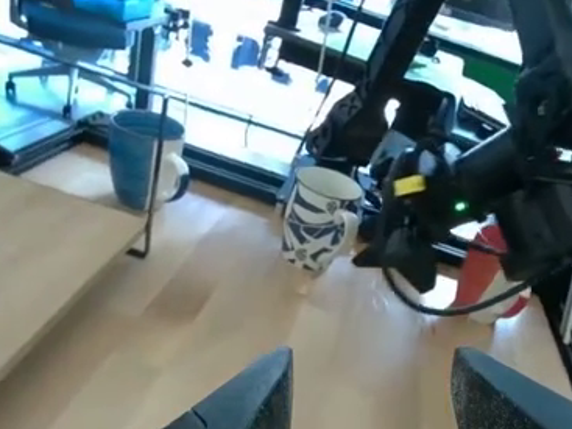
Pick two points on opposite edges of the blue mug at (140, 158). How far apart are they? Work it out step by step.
True size ≈ 8.3 cm
Endpoints: (111, 162), (179, 154)
Apparent size = √((179 − 111)² + (162 − 154)²) = 68 px
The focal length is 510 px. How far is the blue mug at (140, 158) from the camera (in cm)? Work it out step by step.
Depth = focal length × true size ÷ apparent size = 510 × 8.3 ÷ 68 = 62.2 cm
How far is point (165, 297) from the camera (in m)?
0.515
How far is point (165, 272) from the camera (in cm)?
54.9
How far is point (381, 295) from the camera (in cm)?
63.3
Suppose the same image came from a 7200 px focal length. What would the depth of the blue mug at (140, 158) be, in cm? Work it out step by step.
Depth = focal length × true size ÷ apparent size = 7200 × 8.3 ÷ 68 = 878.8 cm
